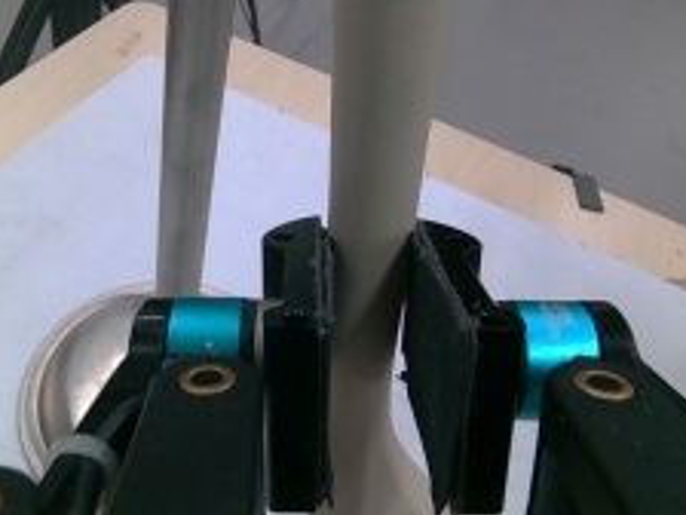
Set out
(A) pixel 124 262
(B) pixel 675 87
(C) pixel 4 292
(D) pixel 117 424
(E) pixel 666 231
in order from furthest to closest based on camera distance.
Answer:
(B) pixel 675 87 > (E) pixel 666 231 > (A) pixel 124 262 > (C) pixel 4 292 > (D) pixel 117 424

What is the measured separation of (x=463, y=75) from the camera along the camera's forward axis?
6.229 feet

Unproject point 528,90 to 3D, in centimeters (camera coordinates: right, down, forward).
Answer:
(52.7, -47.9, 192.9)

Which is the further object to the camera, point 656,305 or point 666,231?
point 666,231

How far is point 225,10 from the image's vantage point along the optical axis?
17.8 cm

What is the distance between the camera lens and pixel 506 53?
2042mm

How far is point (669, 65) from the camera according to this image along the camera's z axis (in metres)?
2.24

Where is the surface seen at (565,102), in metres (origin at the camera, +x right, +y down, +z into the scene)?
(0.631, -0.443, 1.931)

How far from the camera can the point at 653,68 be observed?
2.19 m

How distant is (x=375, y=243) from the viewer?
3.42 inches

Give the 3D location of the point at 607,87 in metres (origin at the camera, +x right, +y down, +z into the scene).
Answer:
(0.795, -0.514, 2.042)

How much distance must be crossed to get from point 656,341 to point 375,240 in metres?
0.44

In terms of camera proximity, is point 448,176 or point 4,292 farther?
point 448,176

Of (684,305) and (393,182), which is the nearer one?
(393,182)

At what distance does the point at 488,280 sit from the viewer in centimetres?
46.3

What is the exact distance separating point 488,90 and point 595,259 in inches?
57.70

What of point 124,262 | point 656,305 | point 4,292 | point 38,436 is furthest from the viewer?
point 656,305

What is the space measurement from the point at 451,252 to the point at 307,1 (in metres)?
2.11

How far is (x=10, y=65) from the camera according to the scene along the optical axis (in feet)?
4.15

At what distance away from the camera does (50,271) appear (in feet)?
1.25

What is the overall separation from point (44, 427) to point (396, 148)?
297 millimetres

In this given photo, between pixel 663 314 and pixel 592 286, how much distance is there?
5.2 centimetres

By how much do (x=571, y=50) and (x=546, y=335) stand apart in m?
2.29
